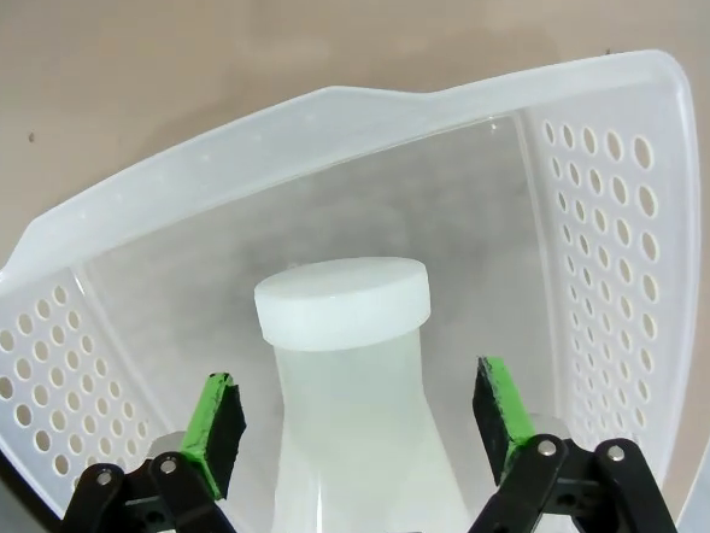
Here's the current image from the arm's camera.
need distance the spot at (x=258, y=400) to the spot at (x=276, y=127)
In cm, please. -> Roughly 14.3 centimetres in a straight line.
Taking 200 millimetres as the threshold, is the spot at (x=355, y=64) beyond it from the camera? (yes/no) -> No.
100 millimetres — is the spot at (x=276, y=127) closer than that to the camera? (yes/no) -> Yes.
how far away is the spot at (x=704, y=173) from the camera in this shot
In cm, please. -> About 14.7 centimetres from the camera.
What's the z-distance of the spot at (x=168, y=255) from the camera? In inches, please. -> Approximately 6.2 inches.
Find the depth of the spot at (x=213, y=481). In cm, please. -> About 9.8 centimetres.
